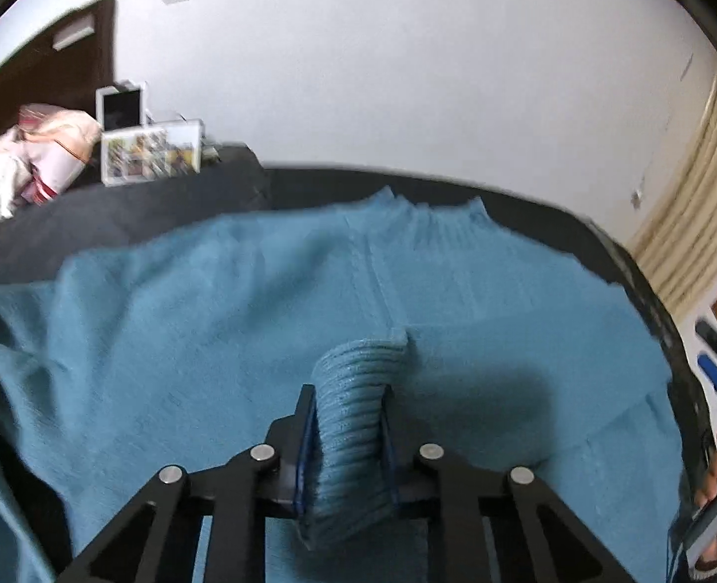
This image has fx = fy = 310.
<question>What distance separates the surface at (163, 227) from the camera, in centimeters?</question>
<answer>Roughly 20.9 centimeters from the viewpoint.</answer>
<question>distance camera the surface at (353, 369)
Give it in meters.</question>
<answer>Roughly 0.101 meters.</answer>
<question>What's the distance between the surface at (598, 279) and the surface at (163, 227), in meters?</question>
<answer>My estimate is 0.446 meters.</answer>
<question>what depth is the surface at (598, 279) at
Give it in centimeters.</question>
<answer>The camera is 27.6 centimeters from the surface at (598, 279).</answer>
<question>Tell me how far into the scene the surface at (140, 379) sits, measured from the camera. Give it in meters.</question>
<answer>That's 0.116 meters.</answer>
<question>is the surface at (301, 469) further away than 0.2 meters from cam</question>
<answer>Nope.</answer>
